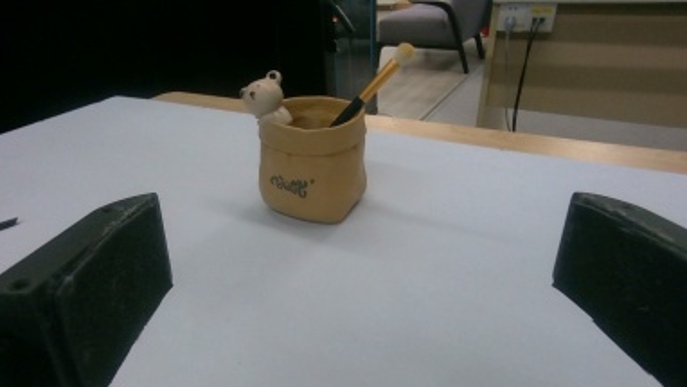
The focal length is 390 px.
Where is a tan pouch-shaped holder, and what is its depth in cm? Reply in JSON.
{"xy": [312, 180], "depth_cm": 27.6}
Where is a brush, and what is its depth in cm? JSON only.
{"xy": [405, 51], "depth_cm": 26.0}
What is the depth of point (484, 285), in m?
0.23
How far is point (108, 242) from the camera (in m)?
0.07
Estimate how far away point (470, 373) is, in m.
0.18
